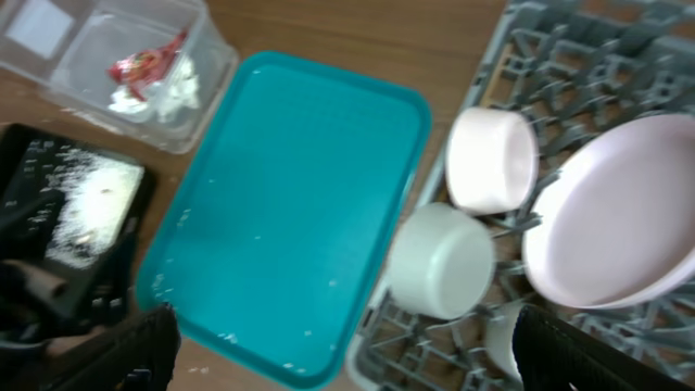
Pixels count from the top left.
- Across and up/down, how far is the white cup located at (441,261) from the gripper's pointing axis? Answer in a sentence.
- The in-plane displacement from the gripper axis to the white cup located at (441,261) amounts to 84 mm to the right and 110 mm down.
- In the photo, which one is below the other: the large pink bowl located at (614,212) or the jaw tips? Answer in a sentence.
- The jaw tips appear below the large pink bowl located at (614,212) in the photo.
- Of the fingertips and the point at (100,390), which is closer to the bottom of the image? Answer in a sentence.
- The point at (100,390) is nearer the bottom of the image than the fingertips.
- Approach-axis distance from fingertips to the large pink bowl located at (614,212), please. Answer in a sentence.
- Moving straight along its axis, the tool tip reaches the level of the large pink bowl located at (614,212) after 227 mm.
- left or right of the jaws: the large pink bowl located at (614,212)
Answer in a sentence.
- With respect to the fingers, the large pink bowl located at (614,212) is located on the right.
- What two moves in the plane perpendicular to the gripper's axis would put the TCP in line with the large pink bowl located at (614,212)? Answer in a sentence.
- The sideways and vertical offset from the gripper's axis to the large pink bowl located at (614,212) is 257 mm to the right and 84 mm down.
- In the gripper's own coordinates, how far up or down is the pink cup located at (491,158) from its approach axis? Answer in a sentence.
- The up/down move of the end effector in its own frame that lines it up with the pink cup located at (491,158) is 34 mm down.
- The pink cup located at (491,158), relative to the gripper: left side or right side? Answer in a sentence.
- Horizontally, the pink cup located at (491,158) is offset from the gripper to the right.
